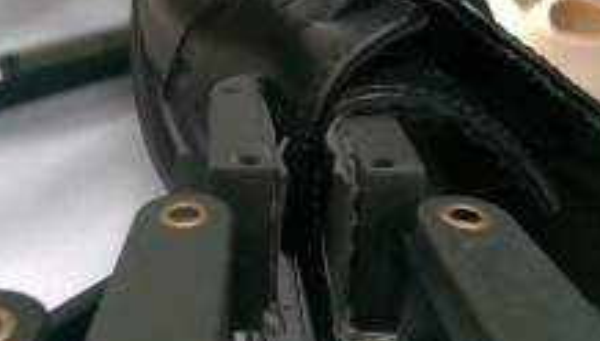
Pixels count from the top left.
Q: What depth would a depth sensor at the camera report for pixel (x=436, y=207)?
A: About 83 mm
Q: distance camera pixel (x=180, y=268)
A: About 68 mm
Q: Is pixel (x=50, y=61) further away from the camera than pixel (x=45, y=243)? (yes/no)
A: Yes
